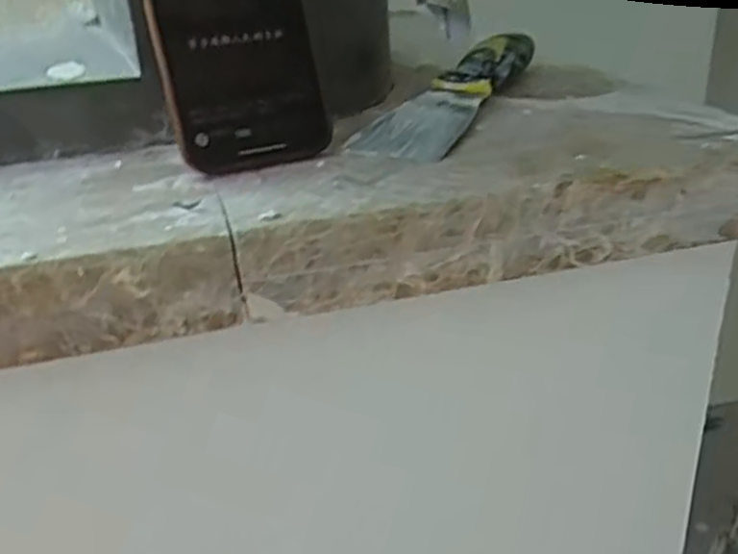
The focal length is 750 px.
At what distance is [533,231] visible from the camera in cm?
28.3

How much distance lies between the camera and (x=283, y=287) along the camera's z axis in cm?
26.4

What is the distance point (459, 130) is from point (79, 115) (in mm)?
175

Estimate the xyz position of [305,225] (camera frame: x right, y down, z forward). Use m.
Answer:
(-0.022, -0.018, 0.257)

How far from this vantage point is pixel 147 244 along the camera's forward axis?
0.817ft

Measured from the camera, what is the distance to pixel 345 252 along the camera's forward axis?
26.6cm

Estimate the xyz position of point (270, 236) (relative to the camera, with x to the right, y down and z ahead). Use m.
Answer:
(-0.033, -0.014, 0.256)

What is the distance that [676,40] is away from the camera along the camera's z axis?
94.4cm

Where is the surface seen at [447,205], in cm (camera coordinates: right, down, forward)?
(2.8, -2.6, 26.9)

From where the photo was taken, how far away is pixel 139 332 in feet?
0.842

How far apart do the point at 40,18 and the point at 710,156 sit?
1.073ft

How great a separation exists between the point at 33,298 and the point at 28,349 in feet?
0.063

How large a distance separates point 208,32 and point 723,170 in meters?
0.212

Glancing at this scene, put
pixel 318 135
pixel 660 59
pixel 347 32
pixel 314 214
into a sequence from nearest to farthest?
pixel 314 214 → pixel 318 135 → pixel 347 32 → pixel 660 59

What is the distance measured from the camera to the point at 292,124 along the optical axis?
31.8 centimetres

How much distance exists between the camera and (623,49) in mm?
988

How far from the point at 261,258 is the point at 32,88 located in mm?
158

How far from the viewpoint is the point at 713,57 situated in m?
0.916

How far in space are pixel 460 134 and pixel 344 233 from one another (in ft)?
0.344

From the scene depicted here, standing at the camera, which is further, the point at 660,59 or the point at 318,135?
the point at 660,59

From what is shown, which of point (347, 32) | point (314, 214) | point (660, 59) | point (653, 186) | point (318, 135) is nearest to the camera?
point (314, 214)

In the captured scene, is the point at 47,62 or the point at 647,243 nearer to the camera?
the point at 647,243

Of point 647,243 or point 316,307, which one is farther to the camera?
point 647,243
